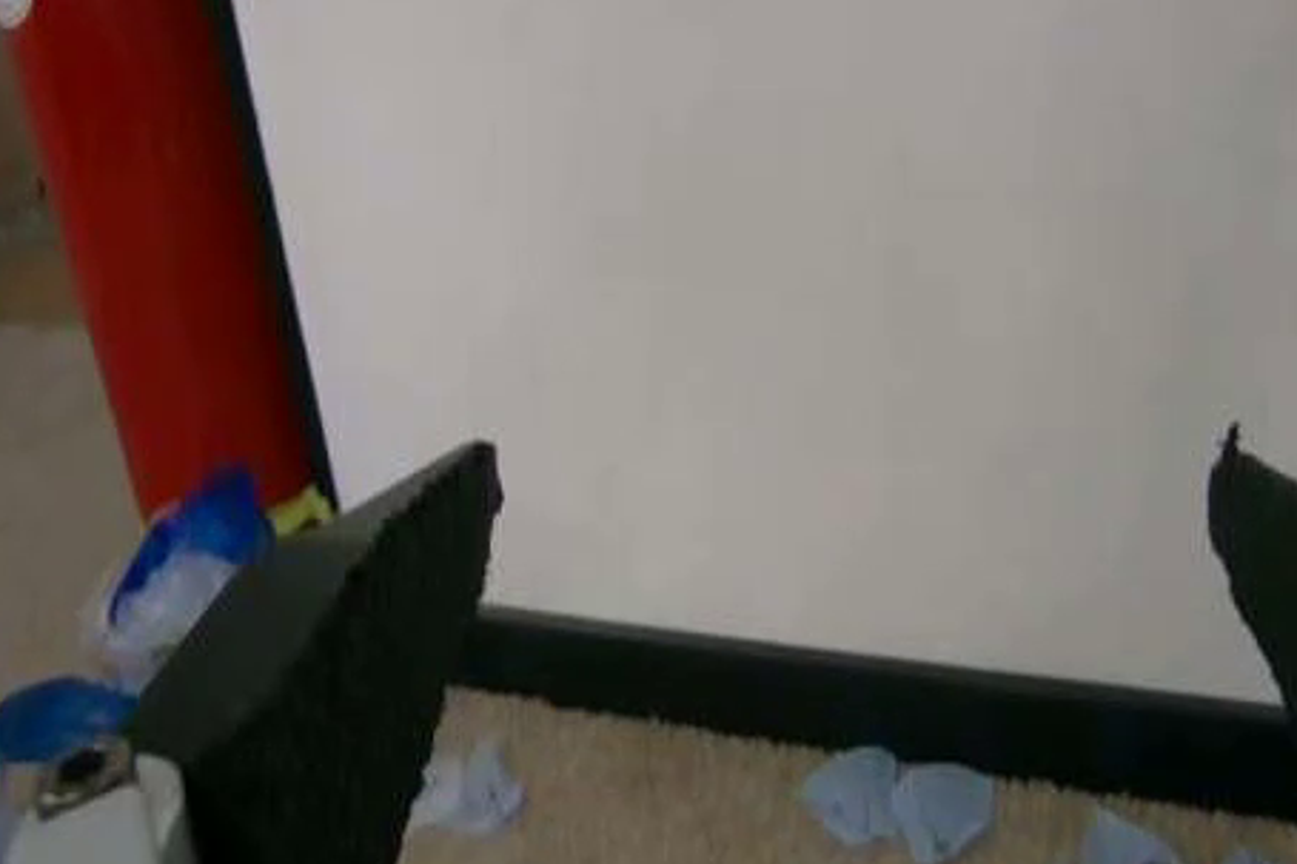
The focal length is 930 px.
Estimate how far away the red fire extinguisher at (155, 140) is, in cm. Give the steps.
Real span ≈ 11.3 cm
Opposite edges: (46, 173), (237, 117)
Span in pixels = √((237 − 46)² + (173 − 117)²) = 199 px
Distance = focal length × real span ÷ span in pixels = 930 × 11.3 ÷ 199 = 52.8 cm
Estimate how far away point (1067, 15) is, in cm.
40.1
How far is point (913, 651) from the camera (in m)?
0.517
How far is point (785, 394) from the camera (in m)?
0.492
